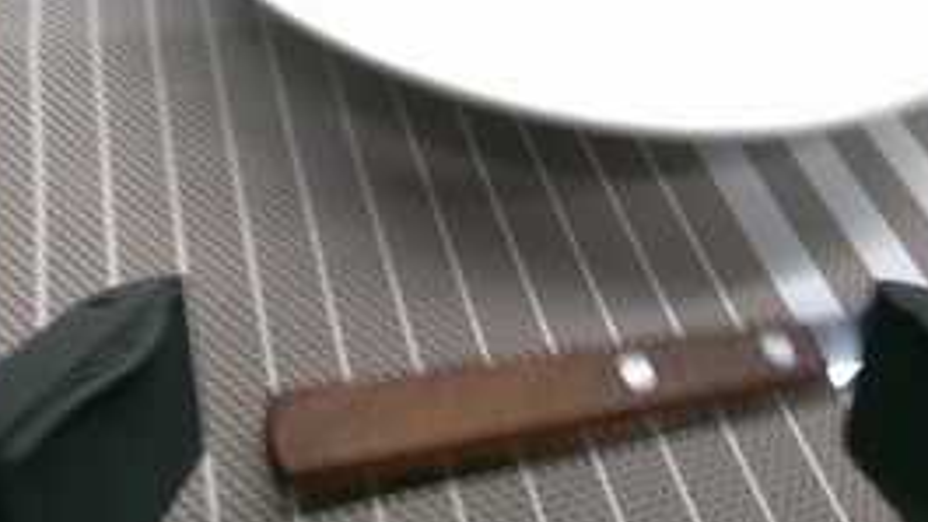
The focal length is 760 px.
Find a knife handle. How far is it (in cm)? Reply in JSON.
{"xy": [358, 432], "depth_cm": 12.3}
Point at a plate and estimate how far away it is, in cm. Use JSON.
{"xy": [691, 19], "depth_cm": 18.7}
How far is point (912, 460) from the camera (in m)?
0.086
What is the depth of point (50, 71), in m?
0.167
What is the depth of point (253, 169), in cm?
15.9
